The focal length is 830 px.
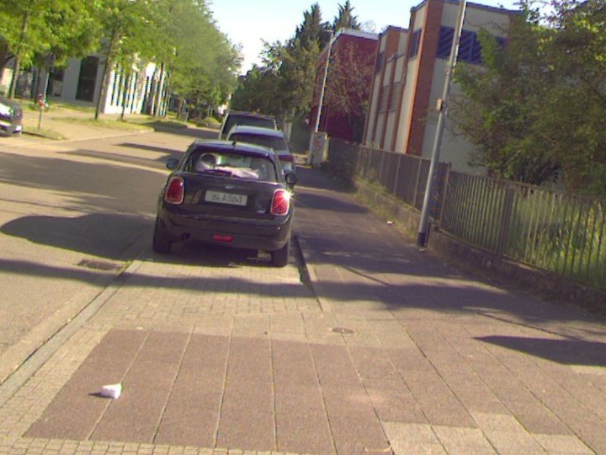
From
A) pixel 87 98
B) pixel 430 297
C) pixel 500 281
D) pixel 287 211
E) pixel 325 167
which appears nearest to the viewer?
pixel 430 297

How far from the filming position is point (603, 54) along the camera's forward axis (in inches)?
545

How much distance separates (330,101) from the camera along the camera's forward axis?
56.5 metres

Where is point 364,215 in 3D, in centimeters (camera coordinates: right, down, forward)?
(144, -28, 1875)

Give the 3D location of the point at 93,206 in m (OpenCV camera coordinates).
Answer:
(-3.43, -0.36, 14.25)

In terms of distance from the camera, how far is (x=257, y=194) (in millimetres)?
10172

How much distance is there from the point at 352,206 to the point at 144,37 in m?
28.9

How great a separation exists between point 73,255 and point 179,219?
1.23 meters

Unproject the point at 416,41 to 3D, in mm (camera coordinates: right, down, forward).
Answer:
(3849, -6002, 27362)

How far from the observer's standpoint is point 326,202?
2071 cm

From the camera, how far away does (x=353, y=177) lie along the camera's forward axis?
26.7 metres

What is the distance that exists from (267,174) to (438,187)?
16.0ft

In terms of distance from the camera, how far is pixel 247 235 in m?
10.1

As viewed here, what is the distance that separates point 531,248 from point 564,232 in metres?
1.02

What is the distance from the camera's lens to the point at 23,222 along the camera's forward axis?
11449 millimetres

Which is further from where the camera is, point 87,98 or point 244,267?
point 87,98

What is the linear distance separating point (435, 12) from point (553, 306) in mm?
17697

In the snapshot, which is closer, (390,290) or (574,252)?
(390,290)

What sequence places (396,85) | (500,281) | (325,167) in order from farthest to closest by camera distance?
(325,167), (396,85), (500,281)

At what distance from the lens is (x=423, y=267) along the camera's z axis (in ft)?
38.6

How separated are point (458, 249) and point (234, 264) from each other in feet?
12.5

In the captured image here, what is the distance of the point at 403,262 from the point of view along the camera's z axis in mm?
12065

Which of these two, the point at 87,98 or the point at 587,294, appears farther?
the point at 87,98
